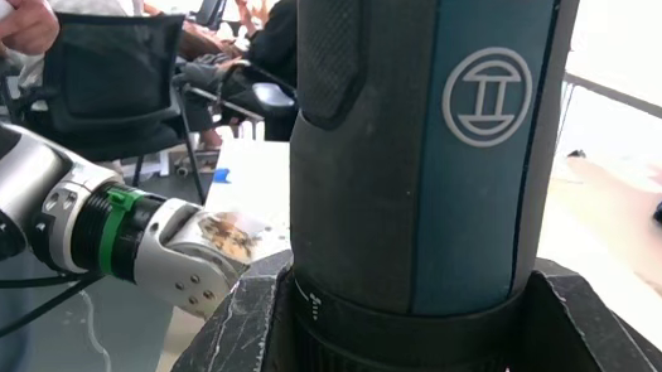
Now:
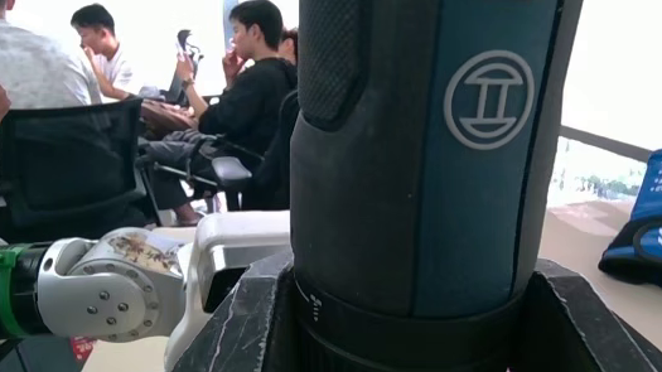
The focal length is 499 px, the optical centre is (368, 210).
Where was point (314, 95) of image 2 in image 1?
on the gripper
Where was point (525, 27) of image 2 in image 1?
on the gripper
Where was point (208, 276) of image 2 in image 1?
hidden
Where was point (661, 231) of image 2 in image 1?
out of view
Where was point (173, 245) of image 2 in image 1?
hidden
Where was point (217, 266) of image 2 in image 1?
hidden
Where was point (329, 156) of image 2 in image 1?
on the gripper
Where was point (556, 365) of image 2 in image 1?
on the gripper
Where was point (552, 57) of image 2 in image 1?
on the gripper
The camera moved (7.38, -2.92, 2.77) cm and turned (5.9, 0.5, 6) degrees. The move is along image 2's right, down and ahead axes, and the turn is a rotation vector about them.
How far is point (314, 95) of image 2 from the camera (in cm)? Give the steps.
Same point in image 1: it moves with the camera, so can't triangulate
Depth: about 6.4 cm
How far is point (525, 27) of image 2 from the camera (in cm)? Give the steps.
Same point in image 1: it moves with the camera, so can't triangulate
Depth: about 5.8 cm
